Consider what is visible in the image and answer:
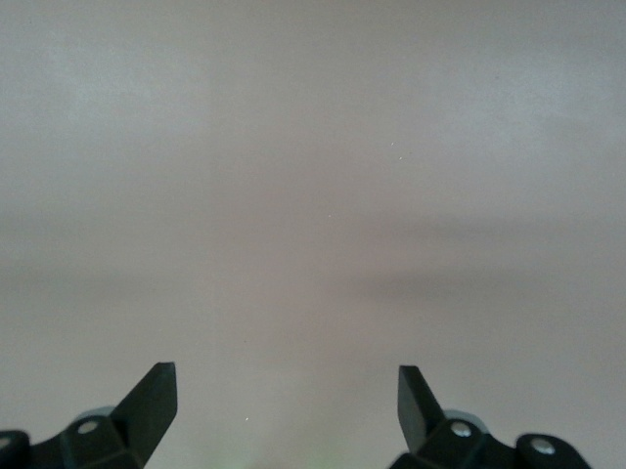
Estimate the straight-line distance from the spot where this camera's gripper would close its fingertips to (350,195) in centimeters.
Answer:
39.2

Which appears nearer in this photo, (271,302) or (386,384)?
(271,302)

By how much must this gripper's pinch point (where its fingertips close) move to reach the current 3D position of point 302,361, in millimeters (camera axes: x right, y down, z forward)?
(-9, 136, 429)

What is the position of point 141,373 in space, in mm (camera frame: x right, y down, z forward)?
(-271, 215, 585)

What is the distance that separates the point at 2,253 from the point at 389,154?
0.559 metres

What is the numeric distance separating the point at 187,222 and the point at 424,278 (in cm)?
35.6

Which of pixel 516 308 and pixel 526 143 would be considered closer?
pixel 526 143

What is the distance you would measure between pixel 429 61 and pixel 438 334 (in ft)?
1.309

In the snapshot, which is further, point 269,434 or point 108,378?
point 269,434

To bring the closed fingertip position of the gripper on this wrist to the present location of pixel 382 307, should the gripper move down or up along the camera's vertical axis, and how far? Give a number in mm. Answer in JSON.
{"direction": "down", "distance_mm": 49}

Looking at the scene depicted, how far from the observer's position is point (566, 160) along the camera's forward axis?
1.745 feet

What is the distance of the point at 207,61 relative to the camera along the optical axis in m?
0.481

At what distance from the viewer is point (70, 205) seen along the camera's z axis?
1.694ft

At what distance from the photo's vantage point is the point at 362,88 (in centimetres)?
49.9

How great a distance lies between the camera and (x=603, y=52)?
0.497 m

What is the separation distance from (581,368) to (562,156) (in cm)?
35.3

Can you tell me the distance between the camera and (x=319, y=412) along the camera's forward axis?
0.617 m

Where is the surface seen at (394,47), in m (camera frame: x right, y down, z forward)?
(0.103, -0.245, 0.487)

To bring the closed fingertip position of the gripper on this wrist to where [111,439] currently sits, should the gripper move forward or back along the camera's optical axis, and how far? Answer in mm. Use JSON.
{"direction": "back", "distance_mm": 58}

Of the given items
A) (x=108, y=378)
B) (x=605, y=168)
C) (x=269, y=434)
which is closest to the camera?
(x=605, y=168)

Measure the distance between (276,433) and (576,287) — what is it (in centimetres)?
53.2

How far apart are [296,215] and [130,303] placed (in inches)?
10.97

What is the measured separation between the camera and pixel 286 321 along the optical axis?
22.63 inches

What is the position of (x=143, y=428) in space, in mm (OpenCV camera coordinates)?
(-55, 62, 121)

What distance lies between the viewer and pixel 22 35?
18.21 inches

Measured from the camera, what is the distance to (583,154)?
531 mm

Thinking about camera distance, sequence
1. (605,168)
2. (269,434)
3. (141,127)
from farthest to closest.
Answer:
(269,434)
(605,168)
(141,127)
